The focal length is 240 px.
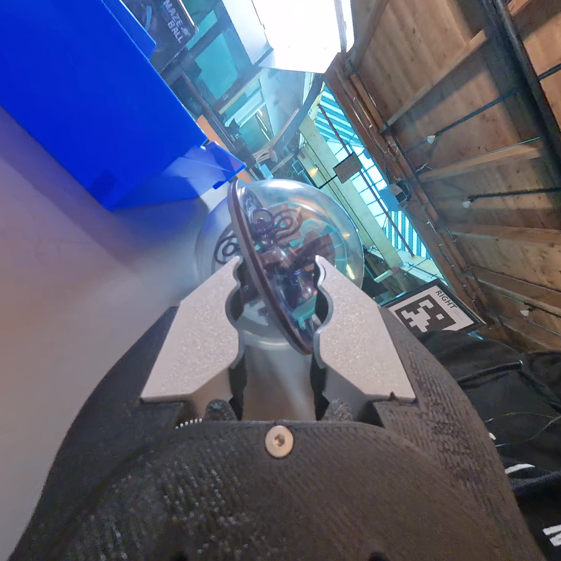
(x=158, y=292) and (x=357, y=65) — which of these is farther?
(x=357, y=65)

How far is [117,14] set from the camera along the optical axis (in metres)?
0.28

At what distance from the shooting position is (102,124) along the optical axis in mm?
167

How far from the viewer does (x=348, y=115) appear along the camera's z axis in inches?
189.85

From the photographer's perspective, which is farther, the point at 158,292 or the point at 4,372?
the point at 158,292

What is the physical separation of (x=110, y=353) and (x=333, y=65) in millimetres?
6169

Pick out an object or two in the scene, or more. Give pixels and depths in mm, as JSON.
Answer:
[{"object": "pale table", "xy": [60, 303], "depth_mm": 120}, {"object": "maze ball", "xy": [291, 242], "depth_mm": 153}, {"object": "dark box", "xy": [170, 24], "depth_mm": 350}, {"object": "blue bin", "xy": [91, 106], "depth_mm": 163}]

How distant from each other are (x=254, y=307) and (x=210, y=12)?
21.636 feet

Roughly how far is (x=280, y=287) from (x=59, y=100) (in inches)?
7.90

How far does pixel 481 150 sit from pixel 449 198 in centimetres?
140.9

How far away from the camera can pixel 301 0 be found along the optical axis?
475 mm

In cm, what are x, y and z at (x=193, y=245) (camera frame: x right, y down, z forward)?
(-10.7, -4.3, 28.8)

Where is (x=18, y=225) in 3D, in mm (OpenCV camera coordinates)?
(-141, -29, 126)

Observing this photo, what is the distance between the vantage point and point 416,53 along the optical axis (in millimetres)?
3242

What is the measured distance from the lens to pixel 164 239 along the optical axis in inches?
9.52

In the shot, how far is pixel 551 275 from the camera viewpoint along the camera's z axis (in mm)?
3582

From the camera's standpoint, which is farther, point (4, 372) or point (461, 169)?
point (461, 169)

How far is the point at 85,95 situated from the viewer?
16.0cm
